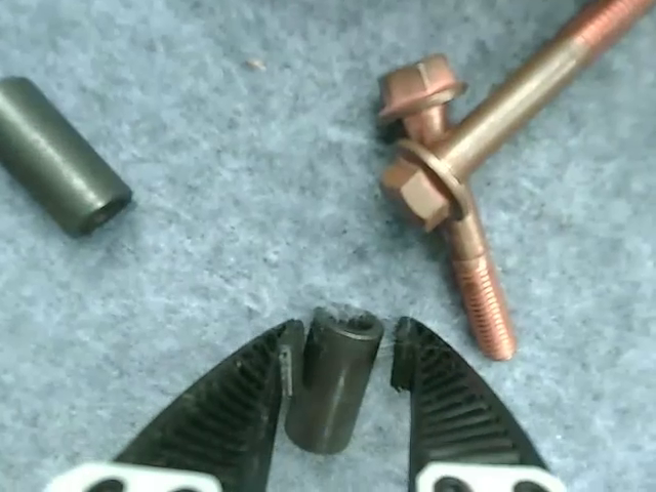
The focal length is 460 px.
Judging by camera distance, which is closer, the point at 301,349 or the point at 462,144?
the point at 462,144

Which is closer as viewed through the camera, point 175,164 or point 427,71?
point 427,71

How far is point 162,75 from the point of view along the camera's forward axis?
0.109 metres

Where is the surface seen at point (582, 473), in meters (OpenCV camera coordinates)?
(0.069, 0.064, 0.131)

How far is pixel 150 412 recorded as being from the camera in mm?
133

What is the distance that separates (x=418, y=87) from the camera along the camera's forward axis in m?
0.093

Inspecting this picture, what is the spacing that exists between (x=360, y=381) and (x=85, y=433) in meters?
0.085

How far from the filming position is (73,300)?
0.409 feet

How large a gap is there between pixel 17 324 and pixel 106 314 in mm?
26

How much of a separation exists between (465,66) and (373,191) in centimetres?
3.5

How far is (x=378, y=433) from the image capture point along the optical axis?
0.430ft

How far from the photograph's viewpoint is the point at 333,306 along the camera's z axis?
4.81 inches

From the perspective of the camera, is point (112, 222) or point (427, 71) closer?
point (427, 71)

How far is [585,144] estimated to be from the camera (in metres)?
0.109

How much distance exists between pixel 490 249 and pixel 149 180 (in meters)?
0.087

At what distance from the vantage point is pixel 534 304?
11.9cm

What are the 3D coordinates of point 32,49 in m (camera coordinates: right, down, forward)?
(-0.073, -0.046, 0.109)
